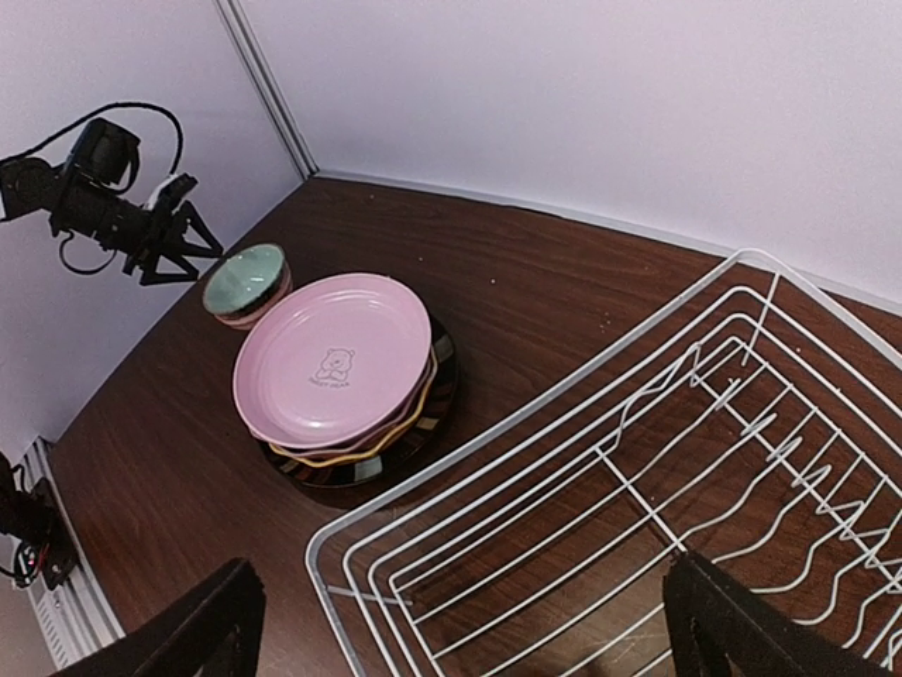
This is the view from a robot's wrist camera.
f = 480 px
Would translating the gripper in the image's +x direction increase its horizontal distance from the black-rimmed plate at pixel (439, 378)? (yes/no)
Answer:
Yes
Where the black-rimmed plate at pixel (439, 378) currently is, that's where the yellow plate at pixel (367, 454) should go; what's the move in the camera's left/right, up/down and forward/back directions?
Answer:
59 mm right, 60 mm up and 56 mm forward
